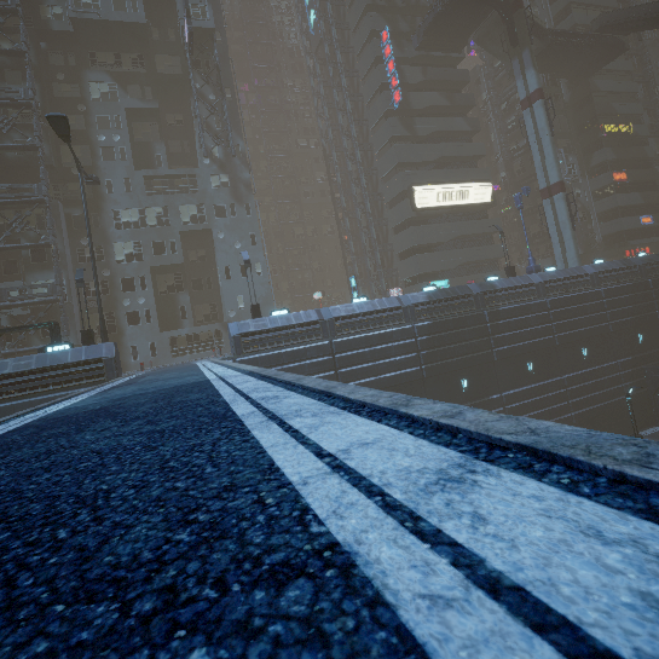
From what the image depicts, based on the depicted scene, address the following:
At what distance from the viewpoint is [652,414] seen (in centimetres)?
3383

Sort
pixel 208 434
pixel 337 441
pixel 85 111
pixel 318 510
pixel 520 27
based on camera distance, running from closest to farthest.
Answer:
pixel 318 510 → pixel 337 441 → pixel 208 434 → pixel 85 111 → pixel 520 27

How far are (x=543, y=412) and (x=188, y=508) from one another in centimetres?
3283

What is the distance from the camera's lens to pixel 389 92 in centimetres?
4054

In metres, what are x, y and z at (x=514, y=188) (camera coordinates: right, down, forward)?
(25.25, -19.57, 53.19)

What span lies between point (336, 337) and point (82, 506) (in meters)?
23.1

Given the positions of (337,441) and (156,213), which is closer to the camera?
(337,441)

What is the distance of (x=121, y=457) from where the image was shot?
254 centimetres

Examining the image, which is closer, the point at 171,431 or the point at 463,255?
the point at 171,431

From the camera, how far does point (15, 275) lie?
3145 cm

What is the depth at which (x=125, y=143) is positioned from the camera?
1322 inches

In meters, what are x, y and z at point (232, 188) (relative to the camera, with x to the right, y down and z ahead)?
(-9.55, -13.93, 36.74)

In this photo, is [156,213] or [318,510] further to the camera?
[156,213]

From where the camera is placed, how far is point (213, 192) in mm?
36078

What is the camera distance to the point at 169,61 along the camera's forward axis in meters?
35.4

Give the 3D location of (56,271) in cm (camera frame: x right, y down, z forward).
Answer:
(-2129, -456, 2893)

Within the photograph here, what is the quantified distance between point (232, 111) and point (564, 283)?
113 feet

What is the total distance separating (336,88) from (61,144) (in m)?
31.2

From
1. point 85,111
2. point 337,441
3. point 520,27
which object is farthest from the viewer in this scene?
point 520,27

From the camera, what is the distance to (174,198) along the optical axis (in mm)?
34802

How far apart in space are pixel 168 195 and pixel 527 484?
39.0m

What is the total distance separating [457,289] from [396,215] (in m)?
16.9

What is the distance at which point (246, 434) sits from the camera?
257 centimetres
